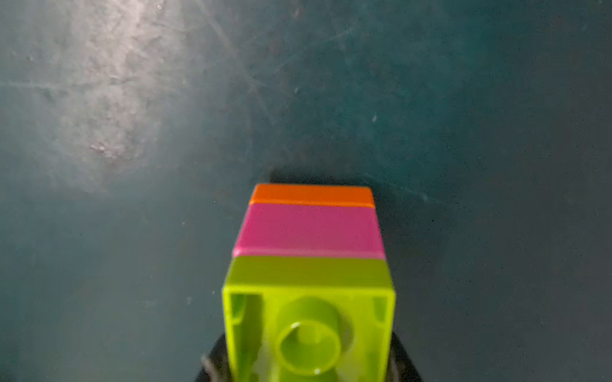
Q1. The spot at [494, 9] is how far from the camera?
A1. about 3.6 inches

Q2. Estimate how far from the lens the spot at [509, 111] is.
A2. about 4.1 inches

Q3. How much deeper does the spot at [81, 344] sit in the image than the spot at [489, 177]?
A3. about 1.3 inches

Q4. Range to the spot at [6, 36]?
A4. about 3.9 inches

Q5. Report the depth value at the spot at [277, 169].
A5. about 4.5 inches

